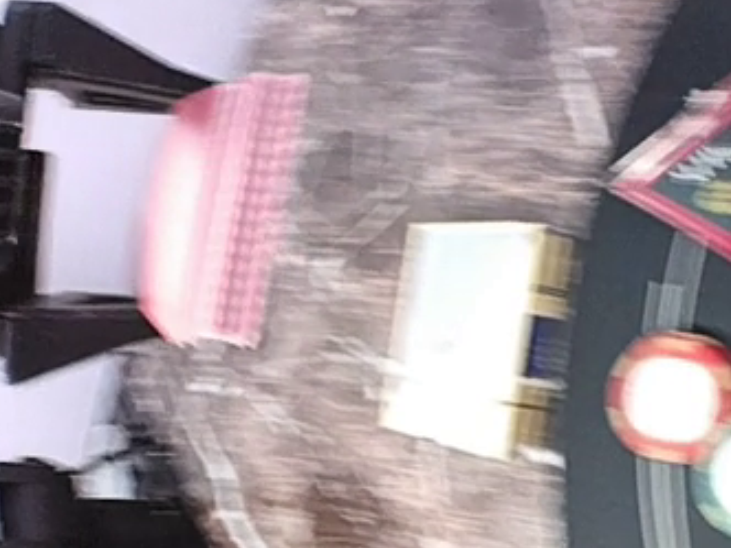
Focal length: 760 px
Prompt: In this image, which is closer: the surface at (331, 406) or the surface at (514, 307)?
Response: The surface at (514, 307), by the look of it.

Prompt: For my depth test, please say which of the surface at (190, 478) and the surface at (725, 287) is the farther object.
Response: The surface at (190, 478) is more distant.

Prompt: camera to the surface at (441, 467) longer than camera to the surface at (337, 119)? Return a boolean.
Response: False

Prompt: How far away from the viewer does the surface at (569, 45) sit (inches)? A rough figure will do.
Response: Depth: 12 inches.

